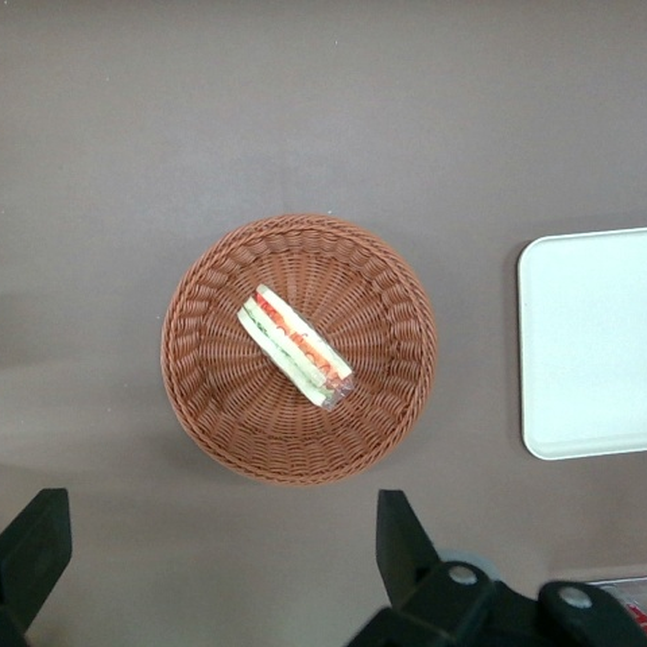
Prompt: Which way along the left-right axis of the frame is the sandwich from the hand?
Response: right

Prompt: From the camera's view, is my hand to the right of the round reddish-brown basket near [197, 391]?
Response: yes

